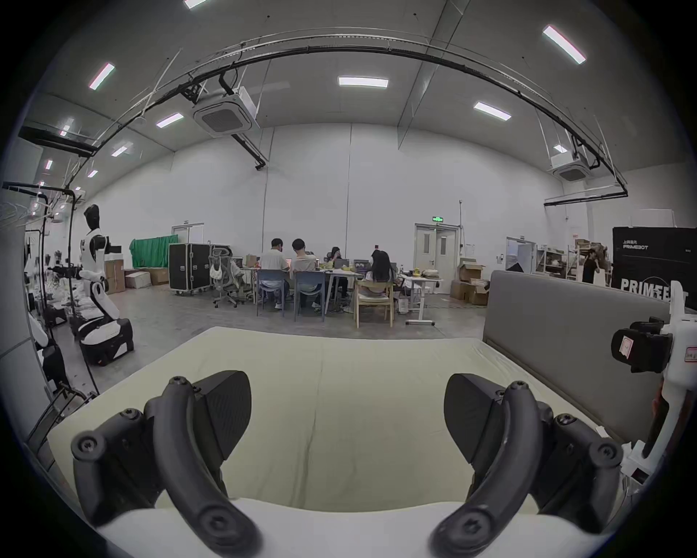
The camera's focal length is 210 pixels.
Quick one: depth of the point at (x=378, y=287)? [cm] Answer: 300 centimeters
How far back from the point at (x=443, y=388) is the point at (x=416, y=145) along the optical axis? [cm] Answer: 492 centimeters
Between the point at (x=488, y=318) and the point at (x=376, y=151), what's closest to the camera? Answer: The point at (x=488, y=318)
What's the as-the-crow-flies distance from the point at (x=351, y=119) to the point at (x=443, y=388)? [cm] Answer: 733 centimeters
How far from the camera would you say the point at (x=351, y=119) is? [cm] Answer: 539 centimeters
